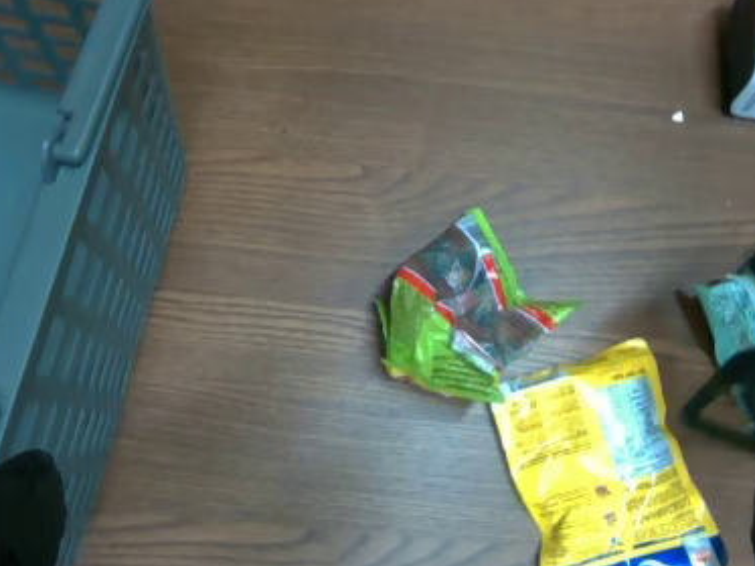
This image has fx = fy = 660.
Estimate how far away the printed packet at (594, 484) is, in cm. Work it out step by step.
Real size ≈ 12.5 cm
Opposite edges: (527, 508), (680, 455)
Apparent size = √((680 − 527)² + (508 − 455)²) = 162 px
Depth = focal length × real size ÷ apparent size = 660 × 12.5 ÷ 162 = 50.9 cm
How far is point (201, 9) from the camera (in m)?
0.582
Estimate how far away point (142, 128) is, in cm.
34.9
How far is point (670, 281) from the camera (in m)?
0.548
